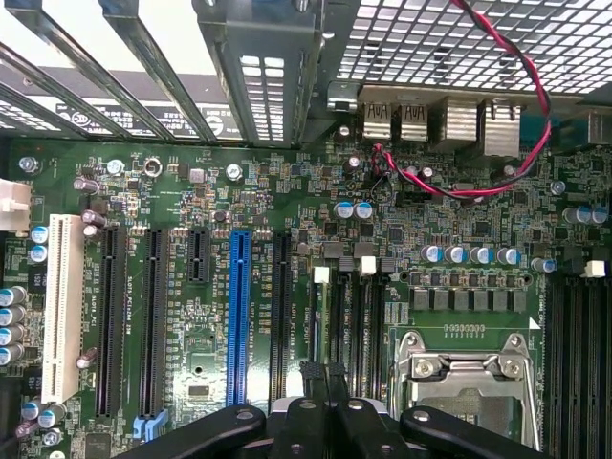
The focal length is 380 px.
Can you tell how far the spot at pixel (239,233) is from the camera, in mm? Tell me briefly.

The depth of the spot at pixel (239,233) is 181 mm.

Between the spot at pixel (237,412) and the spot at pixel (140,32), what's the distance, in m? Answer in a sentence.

The distance separating the spot at pixel (237,412) and the spot at pixel (140,32) is roughly 0.095 m.

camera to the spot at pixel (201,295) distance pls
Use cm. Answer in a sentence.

The spot at pixel (201,295) appears at a camera distance of 18.8 cm.

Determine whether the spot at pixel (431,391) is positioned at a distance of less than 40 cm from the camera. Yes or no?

Yes

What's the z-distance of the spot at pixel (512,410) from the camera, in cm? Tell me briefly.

The depth of the spot at pixel (512,410) is 19.4 cm.

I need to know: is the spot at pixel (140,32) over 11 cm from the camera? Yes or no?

No

